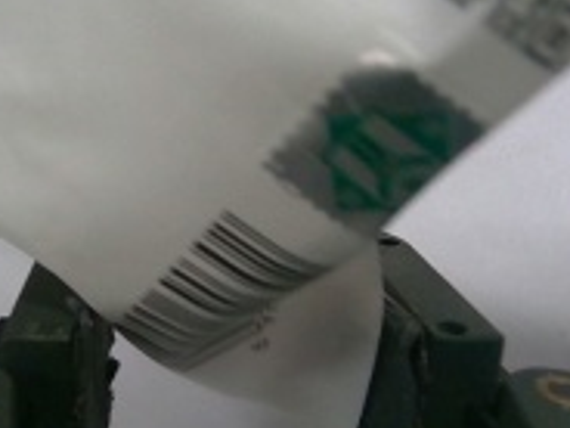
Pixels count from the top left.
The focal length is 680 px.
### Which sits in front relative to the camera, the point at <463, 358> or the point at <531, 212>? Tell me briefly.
The point at <463, 358> sits closer.

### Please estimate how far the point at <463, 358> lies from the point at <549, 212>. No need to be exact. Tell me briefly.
About 4 in.

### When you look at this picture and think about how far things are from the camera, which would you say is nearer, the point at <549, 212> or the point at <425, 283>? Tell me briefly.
Closer: the point at <425, 283>

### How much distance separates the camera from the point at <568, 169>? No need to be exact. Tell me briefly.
Somewhere near 6 in.

